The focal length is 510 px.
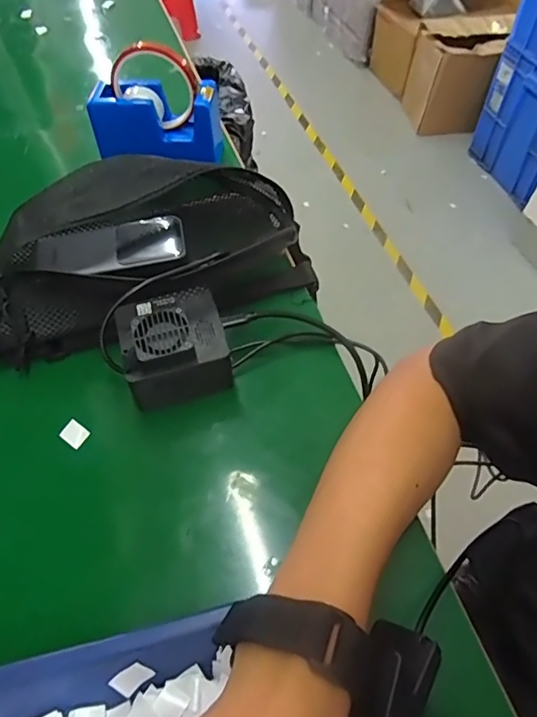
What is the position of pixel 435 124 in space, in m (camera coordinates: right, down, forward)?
(0.605, -0.854, 1.873)

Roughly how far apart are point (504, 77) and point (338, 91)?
0.673 metres

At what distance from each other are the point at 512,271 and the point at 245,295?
1.282m

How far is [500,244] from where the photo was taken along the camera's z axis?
1563 mm

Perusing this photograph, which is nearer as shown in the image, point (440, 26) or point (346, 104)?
point (440, 26)

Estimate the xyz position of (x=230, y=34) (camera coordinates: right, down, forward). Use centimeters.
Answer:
(-18.5, -154.5, 237.9)

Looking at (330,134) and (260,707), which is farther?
(330,134)

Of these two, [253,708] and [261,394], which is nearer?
[253,708]

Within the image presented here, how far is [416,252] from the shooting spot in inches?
60.72

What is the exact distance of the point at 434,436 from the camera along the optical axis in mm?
310

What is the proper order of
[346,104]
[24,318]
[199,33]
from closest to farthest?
[24,318]
[346,104]
[199,33]

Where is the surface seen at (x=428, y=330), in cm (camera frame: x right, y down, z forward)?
(40.3, -7.4, 132.4)

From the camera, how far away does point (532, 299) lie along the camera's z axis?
4.713 feet

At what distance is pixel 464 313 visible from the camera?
1.380 metres

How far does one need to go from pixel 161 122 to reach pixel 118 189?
0.155 metres

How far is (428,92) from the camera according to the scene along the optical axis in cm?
178.7

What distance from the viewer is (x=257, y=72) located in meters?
2.148

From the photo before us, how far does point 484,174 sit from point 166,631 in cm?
184.2

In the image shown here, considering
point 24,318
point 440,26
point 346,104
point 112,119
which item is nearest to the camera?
point 24,318

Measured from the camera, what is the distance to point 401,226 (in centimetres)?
161.0

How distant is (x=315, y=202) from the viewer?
1.657 metres

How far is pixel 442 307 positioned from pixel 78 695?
1.325m

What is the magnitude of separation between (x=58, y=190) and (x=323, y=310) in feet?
3.052
